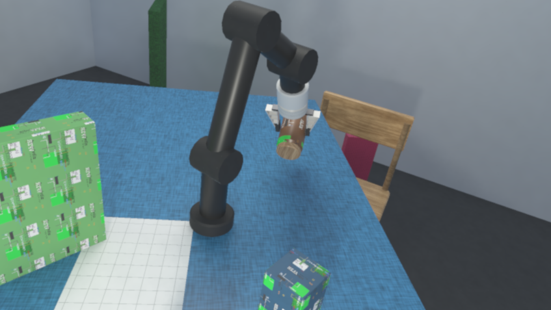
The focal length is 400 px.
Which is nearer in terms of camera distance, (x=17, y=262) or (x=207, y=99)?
(x=17, y=262)

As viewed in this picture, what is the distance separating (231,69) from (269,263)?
40.3cm

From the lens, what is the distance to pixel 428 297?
6.519 feet

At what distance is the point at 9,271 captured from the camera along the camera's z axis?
69.9 centimetres

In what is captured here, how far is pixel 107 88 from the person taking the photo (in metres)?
1.455

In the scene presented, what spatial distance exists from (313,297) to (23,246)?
51.3 centimetres

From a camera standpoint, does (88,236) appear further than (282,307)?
Yes

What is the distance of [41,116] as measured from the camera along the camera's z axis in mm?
1217

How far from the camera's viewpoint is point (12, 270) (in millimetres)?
702

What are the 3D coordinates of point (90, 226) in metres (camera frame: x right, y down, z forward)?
(-0.362, 0.140, 0.779)

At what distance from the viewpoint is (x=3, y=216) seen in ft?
2.121

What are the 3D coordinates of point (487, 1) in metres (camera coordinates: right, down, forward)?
(1.253, -0.908, 2.346)

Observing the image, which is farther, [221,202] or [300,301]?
[221,202]

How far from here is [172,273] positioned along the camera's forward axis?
2.542 ft

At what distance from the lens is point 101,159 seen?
106.6 centimetres

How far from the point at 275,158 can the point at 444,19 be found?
186.9cm

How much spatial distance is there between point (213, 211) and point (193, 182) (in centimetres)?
19.8
